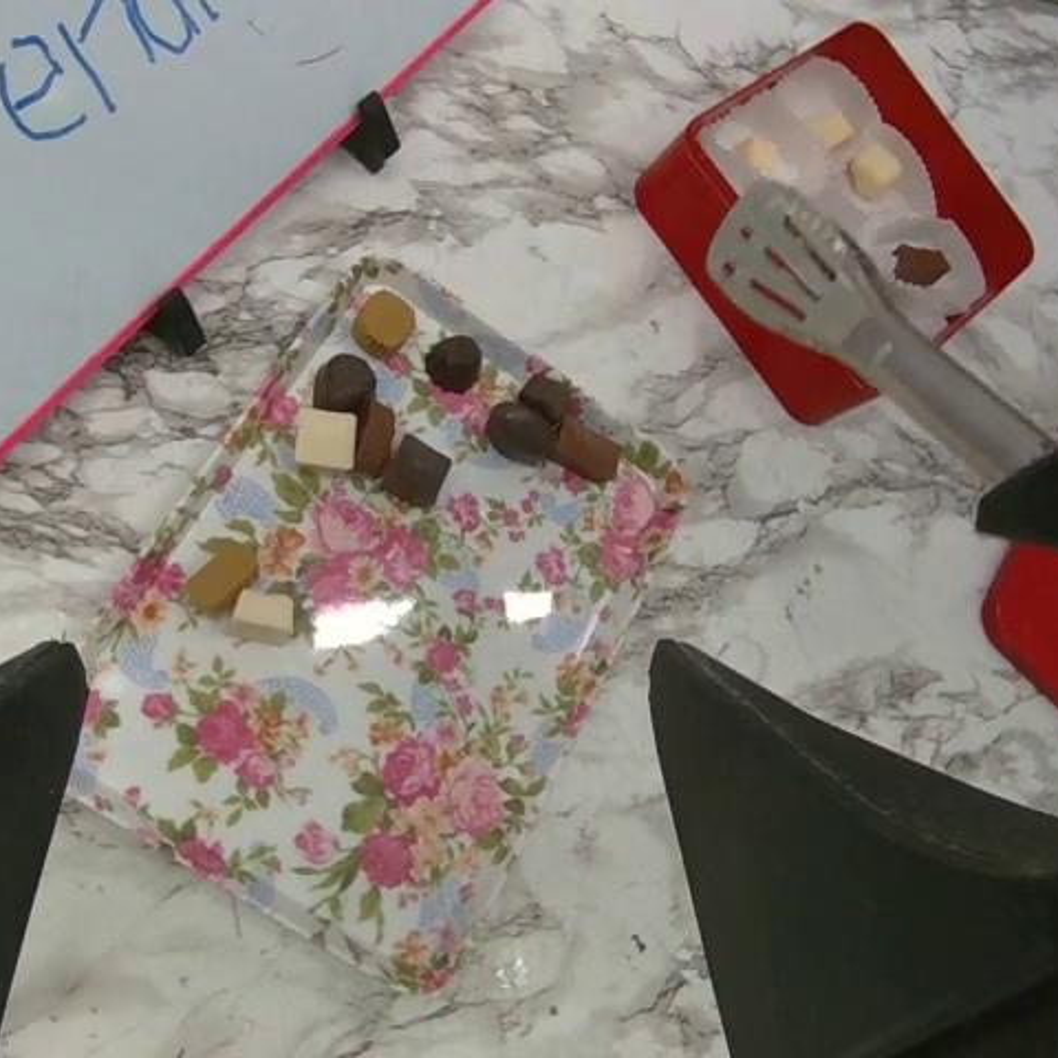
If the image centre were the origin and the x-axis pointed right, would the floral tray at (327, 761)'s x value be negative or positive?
Negative
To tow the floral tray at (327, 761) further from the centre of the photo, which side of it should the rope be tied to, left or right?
Left
